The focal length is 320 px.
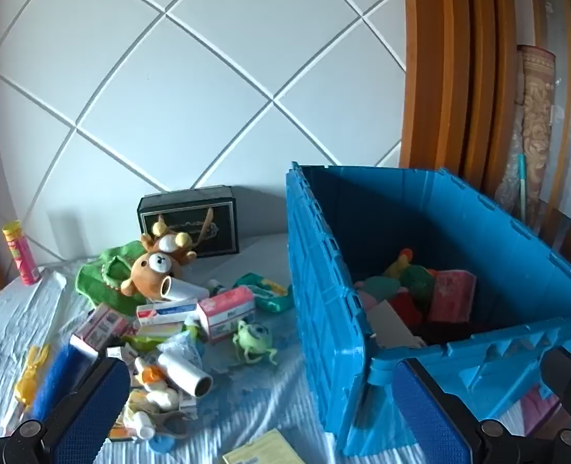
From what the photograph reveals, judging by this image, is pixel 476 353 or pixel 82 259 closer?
pixel 476 353

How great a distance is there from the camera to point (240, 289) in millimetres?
652

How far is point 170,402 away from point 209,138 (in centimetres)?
71.8

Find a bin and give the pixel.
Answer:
(320, 307)

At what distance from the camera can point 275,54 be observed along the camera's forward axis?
836mm

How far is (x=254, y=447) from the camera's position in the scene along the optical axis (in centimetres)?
40.6

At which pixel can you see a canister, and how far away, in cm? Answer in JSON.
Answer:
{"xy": [20, 253], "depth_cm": 72.0}

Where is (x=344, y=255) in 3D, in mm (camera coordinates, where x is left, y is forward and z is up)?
(-154, 818, -59)

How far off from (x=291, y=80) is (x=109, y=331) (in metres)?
0.822

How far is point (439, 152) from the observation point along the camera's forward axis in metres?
0.977

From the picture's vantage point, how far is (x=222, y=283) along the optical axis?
2.652 ft

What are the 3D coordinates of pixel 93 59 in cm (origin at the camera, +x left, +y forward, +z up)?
(52.2, 68.9, 51.0)

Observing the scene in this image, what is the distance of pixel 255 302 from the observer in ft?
2.290

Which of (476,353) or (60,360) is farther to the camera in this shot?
(60,360)

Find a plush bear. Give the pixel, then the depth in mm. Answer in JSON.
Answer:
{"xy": [154, 268], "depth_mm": 635}

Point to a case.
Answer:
[191, 224]

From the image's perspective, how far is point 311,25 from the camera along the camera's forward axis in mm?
817

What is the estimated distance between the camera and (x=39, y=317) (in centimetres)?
64.2

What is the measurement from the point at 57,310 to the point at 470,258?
1.016 m

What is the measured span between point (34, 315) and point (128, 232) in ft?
1.333

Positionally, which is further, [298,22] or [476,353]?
[298,22]
